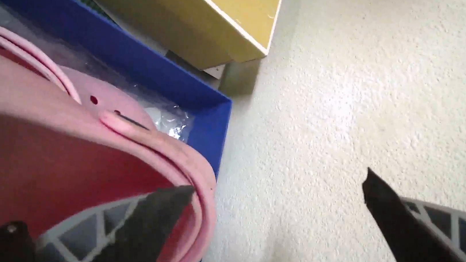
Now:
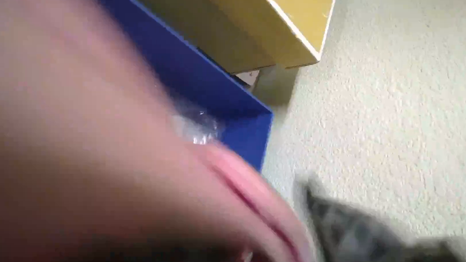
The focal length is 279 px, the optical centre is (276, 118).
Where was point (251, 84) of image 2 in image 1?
[218, 77]
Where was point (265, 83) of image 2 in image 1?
[232, 75]
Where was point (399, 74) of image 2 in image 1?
[338, 61]
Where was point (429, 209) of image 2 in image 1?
[356, 166]
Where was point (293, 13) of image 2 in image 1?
[241, 19]
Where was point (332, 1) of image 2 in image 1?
[278, 4]
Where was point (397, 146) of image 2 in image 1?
[334, 120]
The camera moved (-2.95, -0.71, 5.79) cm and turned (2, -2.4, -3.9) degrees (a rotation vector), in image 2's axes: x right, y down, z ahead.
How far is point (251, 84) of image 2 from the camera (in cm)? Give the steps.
Match in image 1: (218, 77)
Lens distortion: small
With the camera's turn undone = (218, 77) rotated by (-2, 2.4, 3.9) degrees = (233, 84)
Parallax in x = 233 - 251 = -18 px
Pixels from centre = 233 - 276 = -43 px
Depth = (focal length · move right - pixels from centre · move ahead) / parallax = (279 · (-2.95) - (-43) · 5.79) / (-18) = (-823.05 - (-248.97)) / (-18) = -574.08 / (-18) = 31.9 cm
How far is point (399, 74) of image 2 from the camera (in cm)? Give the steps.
Match in image 1: (338, 61)
Lens distortion: small
With the camera's turn undone = (338, 61) rotated by (-2, 2.4, 3.9) degrees = (353, 75)
Parallax in x = 353 - 399 = -46 px
Pixels from centre = 353 - 276 = 77 px
Depth = (focal length · move right - pixels from centre · move ahead) / parallax = (279 · (-2.95) - 77 · 5.79) / (-46) = (-823.05 - 445.83) / (-46) = -1268.88 / (-46) = 27.6 cm
